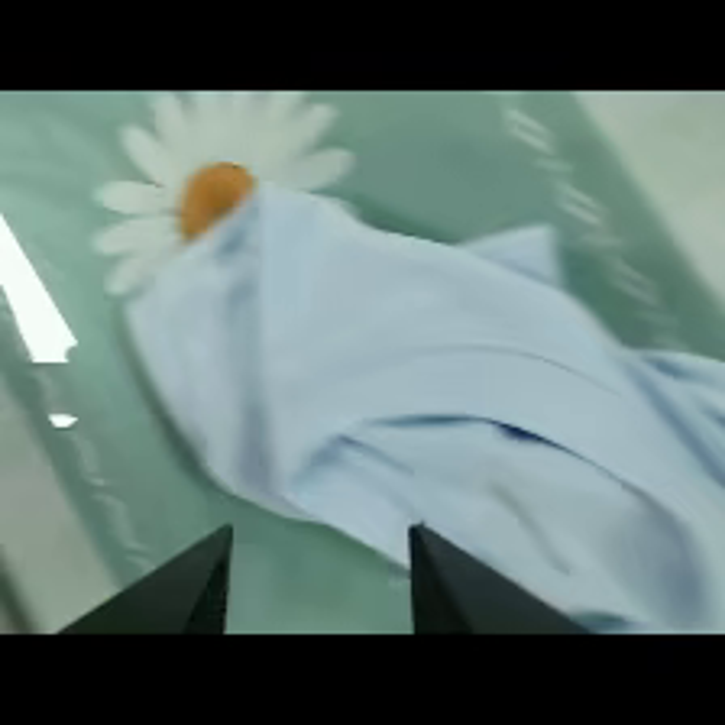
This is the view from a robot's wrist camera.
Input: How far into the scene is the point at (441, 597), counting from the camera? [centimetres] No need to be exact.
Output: 16 centimetres
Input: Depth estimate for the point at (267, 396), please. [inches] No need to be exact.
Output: 12 inches
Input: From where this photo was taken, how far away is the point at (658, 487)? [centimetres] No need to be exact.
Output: 26 centimetres
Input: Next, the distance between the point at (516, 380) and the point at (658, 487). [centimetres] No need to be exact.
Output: 6 centimetres
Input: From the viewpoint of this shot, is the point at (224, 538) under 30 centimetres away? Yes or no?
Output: yes
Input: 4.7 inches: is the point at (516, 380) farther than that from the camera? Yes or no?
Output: yes
